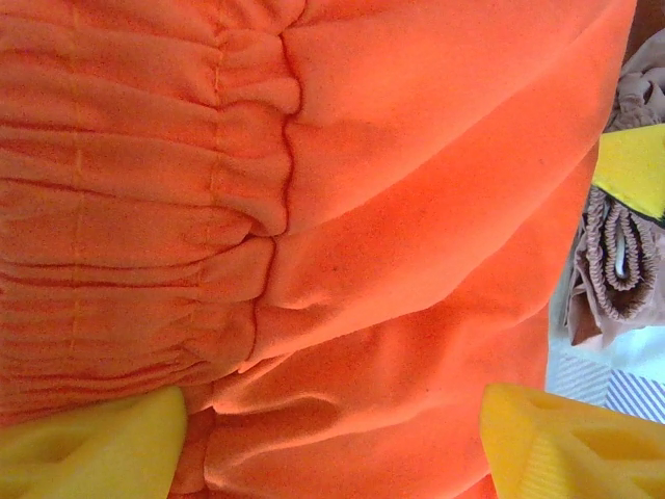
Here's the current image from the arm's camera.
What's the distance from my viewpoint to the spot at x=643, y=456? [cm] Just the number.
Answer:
6.4
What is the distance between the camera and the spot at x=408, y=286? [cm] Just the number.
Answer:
11.5
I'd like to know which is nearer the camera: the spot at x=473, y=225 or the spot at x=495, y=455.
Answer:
spot at x=495, y=455
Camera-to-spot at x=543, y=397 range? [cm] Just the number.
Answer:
8.1
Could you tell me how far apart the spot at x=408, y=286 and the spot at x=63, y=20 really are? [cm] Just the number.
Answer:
9.6
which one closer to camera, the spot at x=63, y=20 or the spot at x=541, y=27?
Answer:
spot at x=63, y=20
